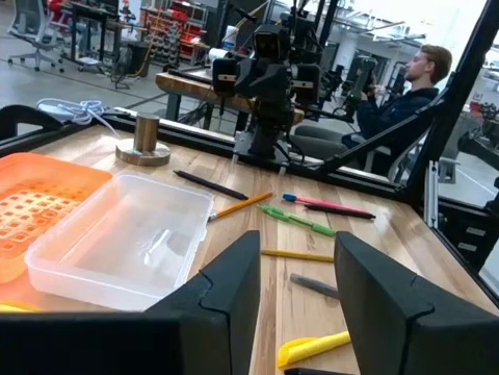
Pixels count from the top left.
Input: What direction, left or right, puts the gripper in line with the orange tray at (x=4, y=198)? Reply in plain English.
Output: I'd say left.
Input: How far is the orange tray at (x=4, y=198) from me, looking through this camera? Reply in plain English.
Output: Estimated at 399 millimetres.
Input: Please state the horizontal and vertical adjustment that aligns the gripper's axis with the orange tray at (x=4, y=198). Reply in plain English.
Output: Move the gripper 330 millimetres left and 90 millimetres down.
